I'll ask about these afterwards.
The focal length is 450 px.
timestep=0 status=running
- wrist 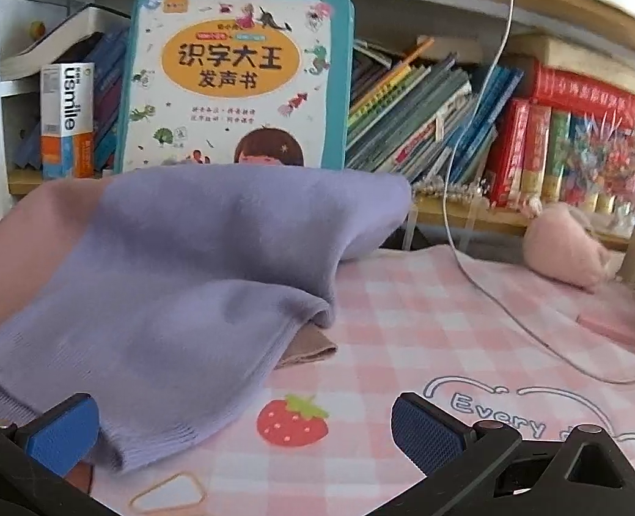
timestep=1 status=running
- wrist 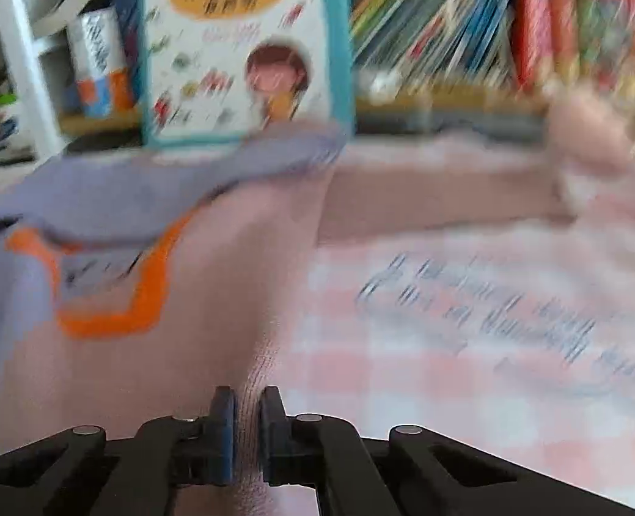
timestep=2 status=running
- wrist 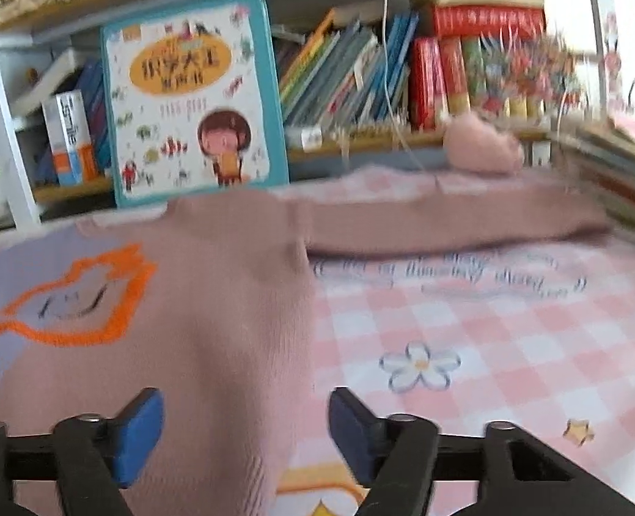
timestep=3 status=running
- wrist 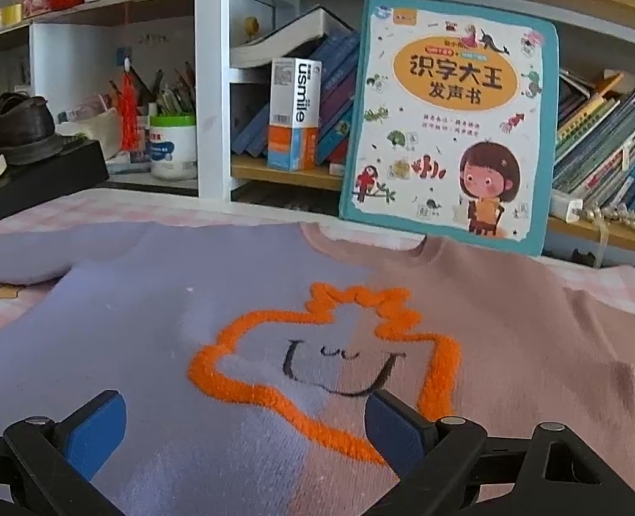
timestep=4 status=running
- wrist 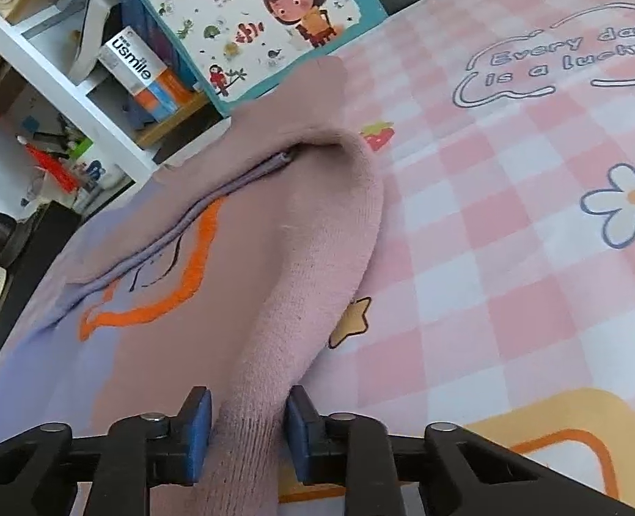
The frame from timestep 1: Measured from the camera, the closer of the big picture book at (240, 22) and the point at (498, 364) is the point at (498, 364).
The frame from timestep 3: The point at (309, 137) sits 0.580 meters from the camera.
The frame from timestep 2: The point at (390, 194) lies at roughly 0.526 meters from the camera.
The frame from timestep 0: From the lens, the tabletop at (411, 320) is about 0.349 meters away.
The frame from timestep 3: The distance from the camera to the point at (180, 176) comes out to 0.662 meters.
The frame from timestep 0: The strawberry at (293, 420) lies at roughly 0.233 meters from the camera.
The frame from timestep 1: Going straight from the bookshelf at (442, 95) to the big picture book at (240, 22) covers 0.237 meters.
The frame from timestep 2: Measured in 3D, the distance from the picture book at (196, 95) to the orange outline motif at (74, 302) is 0.364 meters.
